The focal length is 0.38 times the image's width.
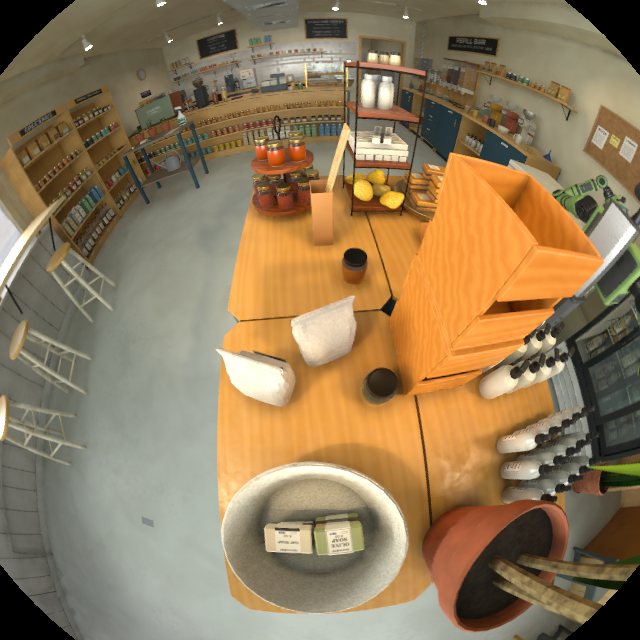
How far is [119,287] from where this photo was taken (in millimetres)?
1753

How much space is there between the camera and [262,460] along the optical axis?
0.458 m

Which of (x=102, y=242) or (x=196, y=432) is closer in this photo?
(x=196, y=432)

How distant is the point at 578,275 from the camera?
0.158m

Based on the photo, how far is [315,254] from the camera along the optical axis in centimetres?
74.6

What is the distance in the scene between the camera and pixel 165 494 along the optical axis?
0.949 m

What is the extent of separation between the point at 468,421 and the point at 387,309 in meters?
0.411

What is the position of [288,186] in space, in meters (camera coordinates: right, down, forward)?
(-0.110, -0.468, 0.758)

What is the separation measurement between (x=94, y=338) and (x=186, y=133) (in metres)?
3.358

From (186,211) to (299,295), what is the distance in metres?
2.436

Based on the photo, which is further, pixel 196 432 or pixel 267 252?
pixel 196 432

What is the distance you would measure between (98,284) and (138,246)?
62.1 cm

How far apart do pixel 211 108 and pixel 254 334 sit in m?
3.949

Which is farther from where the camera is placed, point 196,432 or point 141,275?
point 141,275

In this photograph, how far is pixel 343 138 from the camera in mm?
478

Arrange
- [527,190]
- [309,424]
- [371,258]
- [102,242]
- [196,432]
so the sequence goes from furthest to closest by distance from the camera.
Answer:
[102,242] > [196,432] > [371,258] > [309,424] > [527,190]

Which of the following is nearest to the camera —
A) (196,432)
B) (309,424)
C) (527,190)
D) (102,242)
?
(527,190)

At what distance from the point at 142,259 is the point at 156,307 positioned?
0.764 meters

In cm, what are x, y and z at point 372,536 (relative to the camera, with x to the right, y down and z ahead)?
(10.9, 45.1, 35.5)

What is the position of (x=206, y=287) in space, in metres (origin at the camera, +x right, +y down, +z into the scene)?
(-0.848, -0.243, 1.668)

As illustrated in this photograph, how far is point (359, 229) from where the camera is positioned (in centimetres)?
80.3

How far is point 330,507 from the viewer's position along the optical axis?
1.304 feet

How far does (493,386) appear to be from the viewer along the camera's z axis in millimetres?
448
